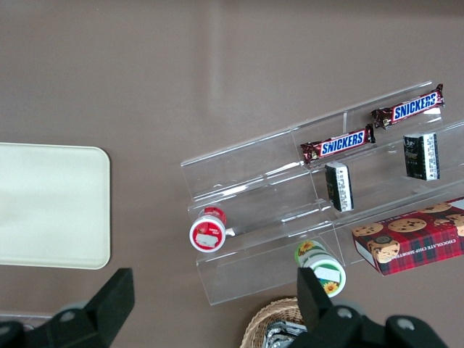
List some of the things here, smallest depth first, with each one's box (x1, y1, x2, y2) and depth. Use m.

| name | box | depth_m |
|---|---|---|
| white red-lidded bottle | [189, 207, 226, 253] | 0.421 |
| small black box | [403, 133, 440, 181] | 0.427 |
| small black box | [326, 162, 354, 212] | 0.434 |
| Snickers candy bar | [300, 124, 376, 165] | 0.501 |
| clear plastic tiered rack | [181, 81, 464, 304] | 0.591 |
| wicker basket | [240, 297, 304, 348] | 0.601 |

